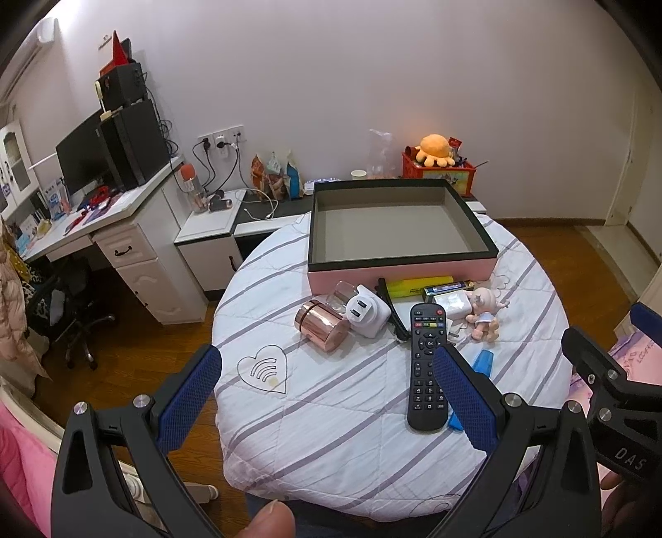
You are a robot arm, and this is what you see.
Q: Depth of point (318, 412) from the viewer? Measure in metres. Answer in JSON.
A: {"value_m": 0.248}
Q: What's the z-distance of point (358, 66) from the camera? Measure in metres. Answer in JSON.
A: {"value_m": 0.869}
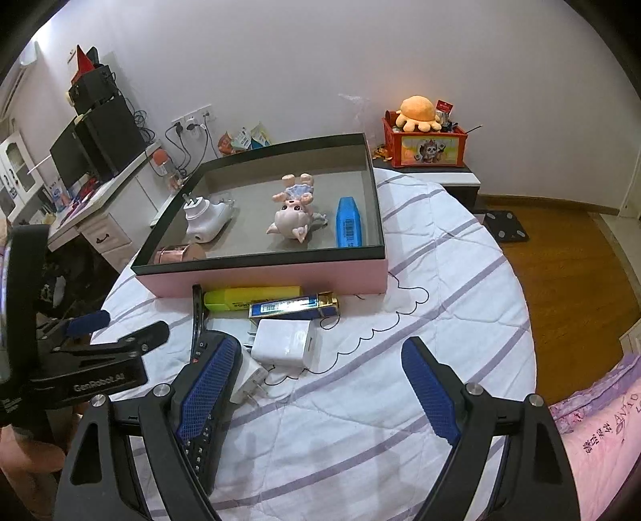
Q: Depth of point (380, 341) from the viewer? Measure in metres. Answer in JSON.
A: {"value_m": 0.191}
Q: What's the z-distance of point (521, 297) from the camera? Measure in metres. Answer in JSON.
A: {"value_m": 0.183}
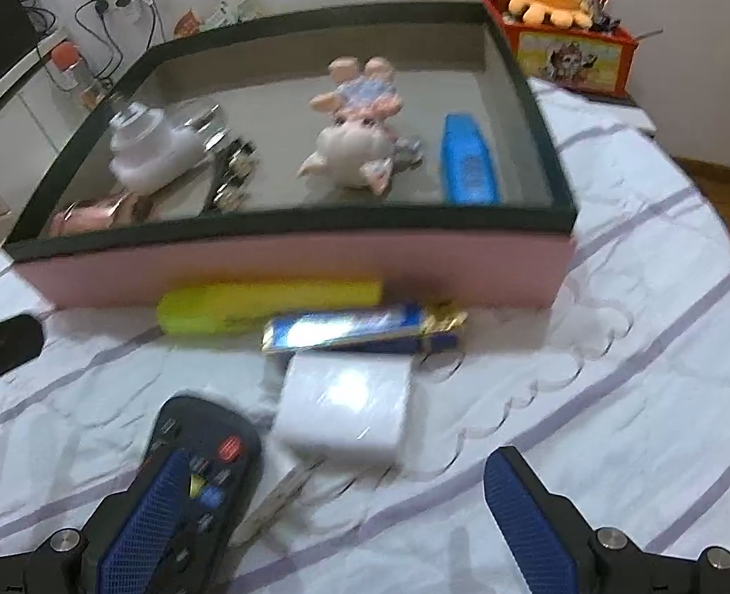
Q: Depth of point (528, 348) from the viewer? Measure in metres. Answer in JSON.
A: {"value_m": 0.172}
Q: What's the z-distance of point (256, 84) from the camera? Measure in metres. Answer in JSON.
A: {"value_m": 0.323}
